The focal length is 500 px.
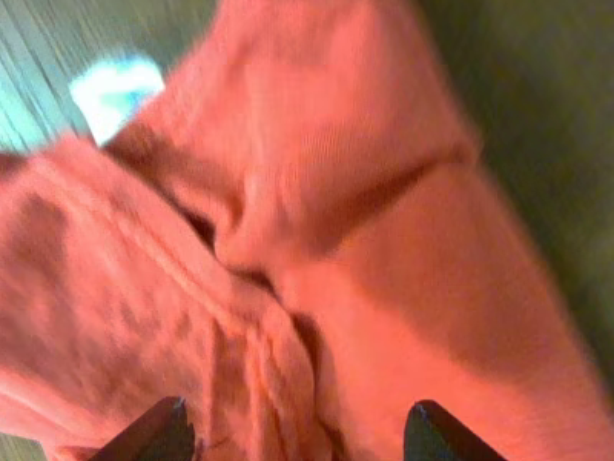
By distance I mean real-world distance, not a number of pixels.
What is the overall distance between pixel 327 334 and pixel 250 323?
21mm

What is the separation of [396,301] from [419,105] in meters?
0.045

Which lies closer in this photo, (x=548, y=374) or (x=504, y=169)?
(x=548, y=374)

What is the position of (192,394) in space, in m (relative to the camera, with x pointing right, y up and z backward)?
(-0.032, -0.045, -0.136)

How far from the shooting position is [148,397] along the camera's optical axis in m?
0.137

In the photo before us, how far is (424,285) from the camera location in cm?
11.6

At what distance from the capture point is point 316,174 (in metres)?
0.116

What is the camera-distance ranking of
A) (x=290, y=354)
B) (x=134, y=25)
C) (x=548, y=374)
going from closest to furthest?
(x=548, y=374) < (x=290, y=354) < (x=134, y=25)

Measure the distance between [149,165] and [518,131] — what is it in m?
0.105

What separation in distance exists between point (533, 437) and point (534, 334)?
23 millimetres

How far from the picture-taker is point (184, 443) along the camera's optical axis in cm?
9.4

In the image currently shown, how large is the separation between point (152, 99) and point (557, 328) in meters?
0.121

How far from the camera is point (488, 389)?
113 mm

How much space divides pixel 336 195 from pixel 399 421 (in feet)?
0.190

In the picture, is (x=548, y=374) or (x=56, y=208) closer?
(x=548, y=374)

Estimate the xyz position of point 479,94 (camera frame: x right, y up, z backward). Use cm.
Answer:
(5.0, 3.9, -14.5)

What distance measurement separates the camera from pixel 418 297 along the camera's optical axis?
11.6cm

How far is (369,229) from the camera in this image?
0.120 meters

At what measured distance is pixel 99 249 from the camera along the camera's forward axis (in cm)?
13.6

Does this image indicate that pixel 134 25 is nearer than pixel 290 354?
No

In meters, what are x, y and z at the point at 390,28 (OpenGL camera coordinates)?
(0.019, 0.045, -0.112)

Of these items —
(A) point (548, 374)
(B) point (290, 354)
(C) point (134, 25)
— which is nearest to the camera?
(A) point (548, 374)

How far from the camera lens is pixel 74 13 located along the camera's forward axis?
17.6 cm
